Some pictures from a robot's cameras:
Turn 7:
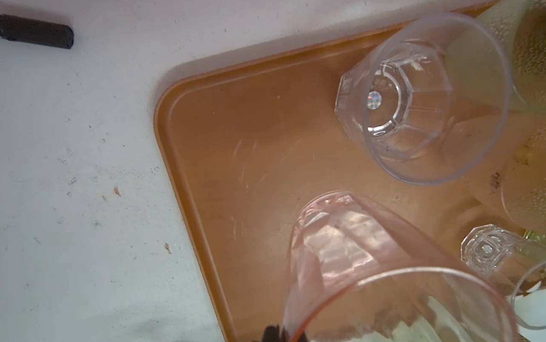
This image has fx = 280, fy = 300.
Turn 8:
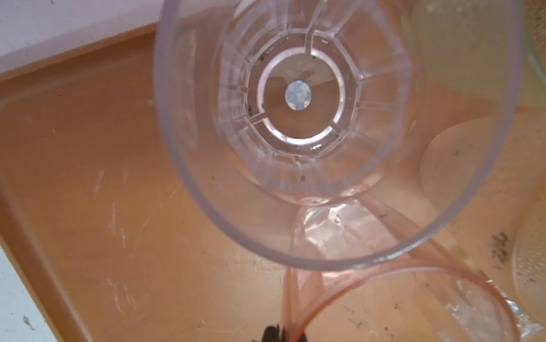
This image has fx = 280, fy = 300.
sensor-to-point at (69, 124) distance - 153 millimeters
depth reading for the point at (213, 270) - 175 millimeters
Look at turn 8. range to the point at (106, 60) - 145 millimeters
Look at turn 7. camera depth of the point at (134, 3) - 213 millimeters
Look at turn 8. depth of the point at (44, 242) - 168 millimeters
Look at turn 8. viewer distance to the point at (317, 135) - 156 millimeters
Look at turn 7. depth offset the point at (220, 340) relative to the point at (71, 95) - 67 millimeters
